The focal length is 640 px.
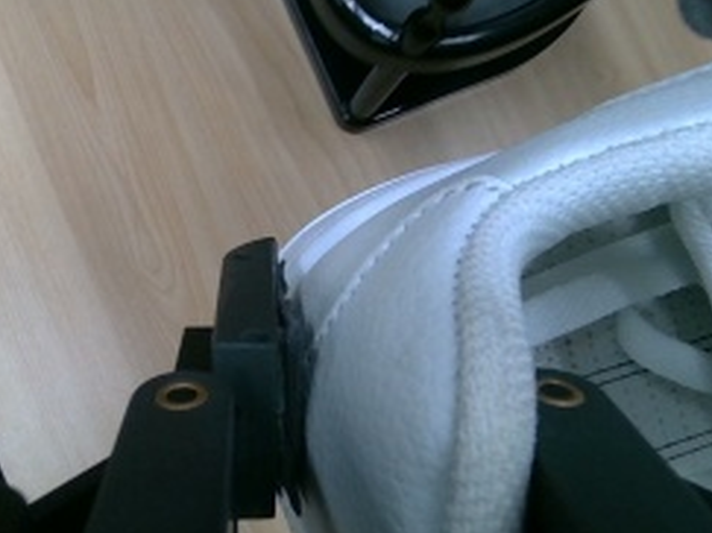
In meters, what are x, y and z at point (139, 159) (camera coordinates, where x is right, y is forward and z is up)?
(-0.122, 0.346, 0.060)

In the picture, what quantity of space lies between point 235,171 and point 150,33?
9.5cm

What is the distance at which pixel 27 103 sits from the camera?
0.333 m

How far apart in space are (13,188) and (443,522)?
334 mm

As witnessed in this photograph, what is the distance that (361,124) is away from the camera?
0.368m

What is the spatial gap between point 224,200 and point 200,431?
300 mm

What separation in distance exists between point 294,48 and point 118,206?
0.139 meters

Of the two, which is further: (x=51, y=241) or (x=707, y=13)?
(x=707, y=13)

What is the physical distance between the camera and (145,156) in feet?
1.138

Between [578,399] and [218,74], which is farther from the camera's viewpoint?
[218,74]

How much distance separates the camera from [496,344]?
7.0 centimetres

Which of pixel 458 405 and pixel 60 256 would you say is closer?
pixel 458 405

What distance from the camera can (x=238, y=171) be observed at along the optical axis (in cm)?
35.9

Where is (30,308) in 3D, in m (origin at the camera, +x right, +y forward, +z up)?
(-0.175, 0.325, -0.023)

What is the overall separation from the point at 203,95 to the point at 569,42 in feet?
0.761

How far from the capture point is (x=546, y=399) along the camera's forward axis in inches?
3.00

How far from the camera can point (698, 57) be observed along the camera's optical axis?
1.417 ft

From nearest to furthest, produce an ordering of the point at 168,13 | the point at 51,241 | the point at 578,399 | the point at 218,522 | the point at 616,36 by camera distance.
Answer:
1. the point at 218,522
2. the point at 578,399
3. the point at 51,241
4. the point at 168,13
5. the point at 616,36

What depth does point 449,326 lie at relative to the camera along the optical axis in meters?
0.072

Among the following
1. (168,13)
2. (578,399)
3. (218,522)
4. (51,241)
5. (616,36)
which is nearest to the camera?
(218,522)

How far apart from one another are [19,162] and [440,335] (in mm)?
329

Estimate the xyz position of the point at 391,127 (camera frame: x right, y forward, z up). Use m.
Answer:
(0.020, 0.384, 0.083)

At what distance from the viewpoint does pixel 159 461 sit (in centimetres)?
6.2
